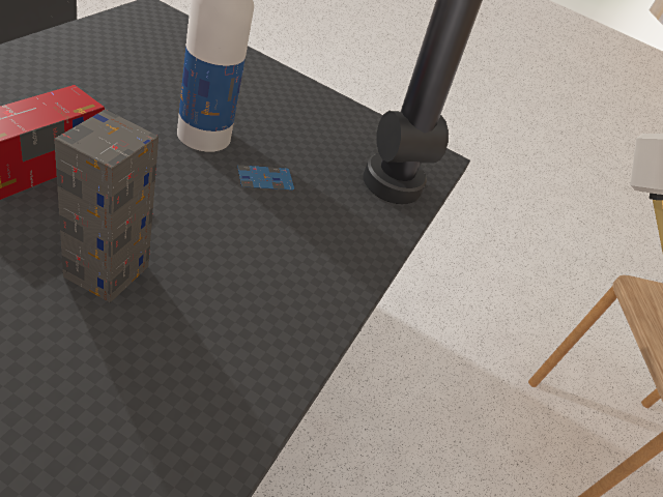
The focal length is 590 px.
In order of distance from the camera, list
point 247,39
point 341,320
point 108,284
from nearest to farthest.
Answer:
point 108,284, point 341,320, point 247,39

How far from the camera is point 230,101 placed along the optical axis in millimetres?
911

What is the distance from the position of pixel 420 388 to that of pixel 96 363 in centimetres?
113.2

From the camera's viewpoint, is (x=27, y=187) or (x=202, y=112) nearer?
(x=27, y=187)

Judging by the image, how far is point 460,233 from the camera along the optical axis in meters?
2.17

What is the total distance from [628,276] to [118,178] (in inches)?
50.82

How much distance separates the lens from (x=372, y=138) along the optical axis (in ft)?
3.68

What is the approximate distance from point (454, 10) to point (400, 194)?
0.29 metres

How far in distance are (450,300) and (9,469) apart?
1.52m

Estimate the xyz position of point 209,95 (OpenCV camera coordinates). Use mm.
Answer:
(-183, -229, 886)

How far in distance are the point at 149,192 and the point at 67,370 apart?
210mm

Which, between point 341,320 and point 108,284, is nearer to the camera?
point 108,284

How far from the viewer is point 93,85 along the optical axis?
3.293 ft

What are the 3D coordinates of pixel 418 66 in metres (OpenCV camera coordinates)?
(0.129, -0.271, 0.879)

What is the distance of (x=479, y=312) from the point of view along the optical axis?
1.90 metres

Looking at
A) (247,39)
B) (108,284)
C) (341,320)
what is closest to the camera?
(108,284)

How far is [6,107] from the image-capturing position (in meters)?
0.77

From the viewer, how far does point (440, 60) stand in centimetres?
85.2

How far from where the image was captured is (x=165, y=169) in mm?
899

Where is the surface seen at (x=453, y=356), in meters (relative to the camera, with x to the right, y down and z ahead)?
(0.359, 0.319, 1.739)

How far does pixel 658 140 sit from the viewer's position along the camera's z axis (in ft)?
1.55

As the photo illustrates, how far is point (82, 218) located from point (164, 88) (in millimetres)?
496
